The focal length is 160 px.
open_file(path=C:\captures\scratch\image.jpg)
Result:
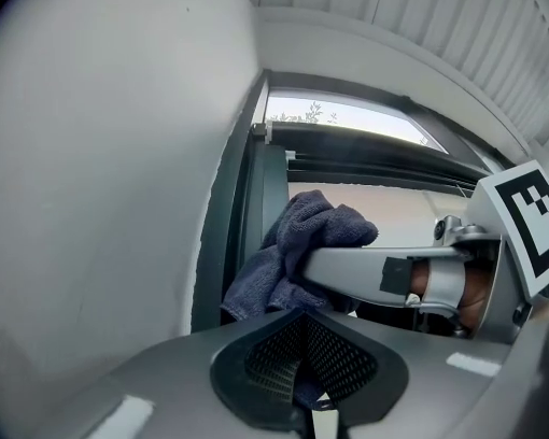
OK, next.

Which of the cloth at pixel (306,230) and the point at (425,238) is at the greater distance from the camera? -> the point at (425,238)
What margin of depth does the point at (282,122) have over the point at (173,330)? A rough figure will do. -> around 16cm
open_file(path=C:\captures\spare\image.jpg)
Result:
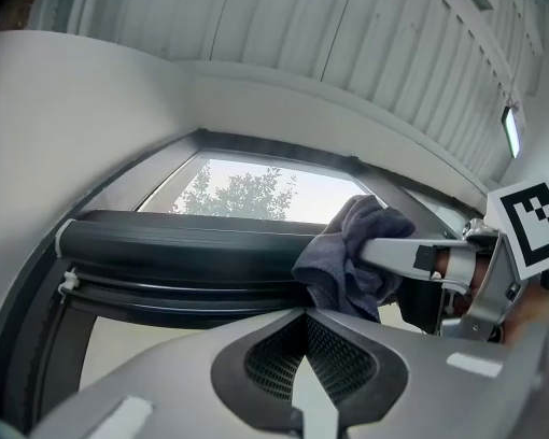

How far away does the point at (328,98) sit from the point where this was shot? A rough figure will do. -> around 82cm
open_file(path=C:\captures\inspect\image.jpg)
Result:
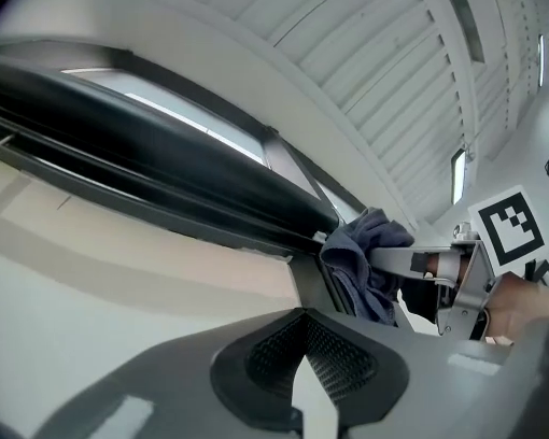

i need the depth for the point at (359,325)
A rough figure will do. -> around 7cm
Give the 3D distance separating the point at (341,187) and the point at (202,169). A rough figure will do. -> around 134cm
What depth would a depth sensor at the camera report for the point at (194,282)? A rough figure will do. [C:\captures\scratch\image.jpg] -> around 13cm
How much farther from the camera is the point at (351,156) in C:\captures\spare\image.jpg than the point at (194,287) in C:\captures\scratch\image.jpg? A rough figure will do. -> 85cm
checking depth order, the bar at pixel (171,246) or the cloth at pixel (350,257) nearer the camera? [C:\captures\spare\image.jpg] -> the cloth
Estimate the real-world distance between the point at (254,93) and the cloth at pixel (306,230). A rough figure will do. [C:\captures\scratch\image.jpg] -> around 52cm
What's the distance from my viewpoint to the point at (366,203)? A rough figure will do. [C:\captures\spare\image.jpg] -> around 14cm
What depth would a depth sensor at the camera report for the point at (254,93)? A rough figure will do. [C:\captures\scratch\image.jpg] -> around 44cm
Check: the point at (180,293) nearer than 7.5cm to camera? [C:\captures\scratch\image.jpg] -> no
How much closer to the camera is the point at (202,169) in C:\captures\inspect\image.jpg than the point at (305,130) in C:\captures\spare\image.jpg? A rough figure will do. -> 75cm
